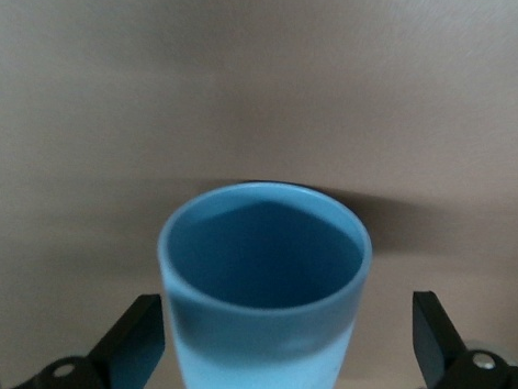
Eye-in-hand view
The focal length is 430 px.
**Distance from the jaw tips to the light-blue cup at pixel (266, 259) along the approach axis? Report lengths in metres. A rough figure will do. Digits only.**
0.03

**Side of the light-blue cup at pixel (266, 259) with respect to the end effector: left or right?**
left

